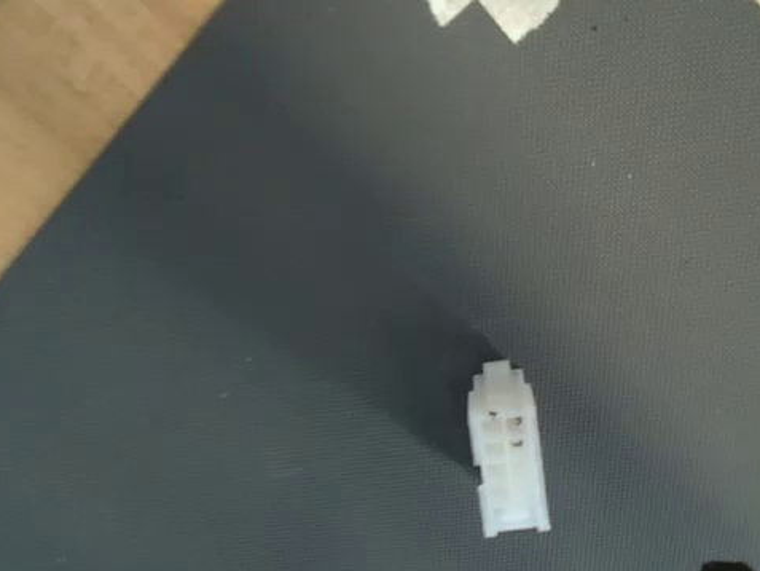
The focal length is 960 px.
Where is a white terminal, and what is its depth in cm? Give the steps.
Position in the image: (501, 402)
Endpoints: (495, 361), (516, 530)
Size in pixels = √((516 - 495)² + (530 - 361)²) = 170 px
Real size ≈ 3.3 cm
Depth = focal length × real size / size in pixels = 960 × 3.3 / 170 = 18.6 cm
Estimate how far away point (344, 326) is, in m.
0.19
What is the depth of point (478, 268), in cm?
18.6
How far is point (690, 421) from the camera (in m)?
0.19
